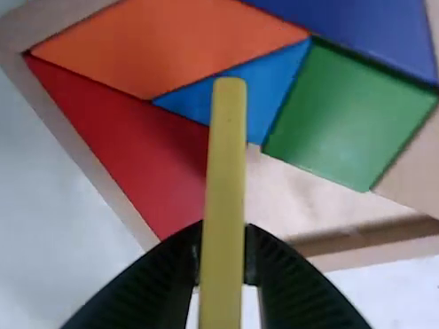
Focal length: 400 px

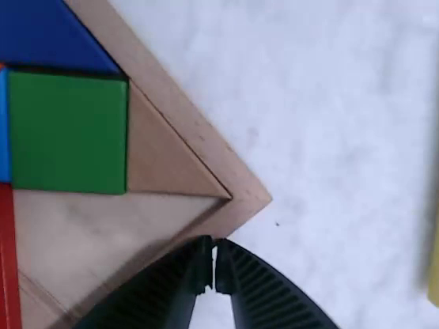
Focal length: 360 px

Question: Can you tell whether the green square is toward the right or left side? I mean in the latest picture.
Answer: left

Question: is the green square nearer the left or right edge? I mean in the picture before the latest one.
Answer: right

